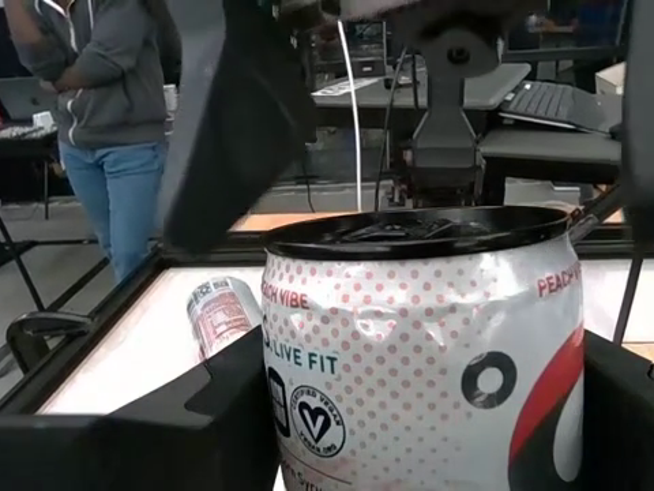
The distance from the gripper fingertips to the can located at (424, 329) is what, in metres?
0.054

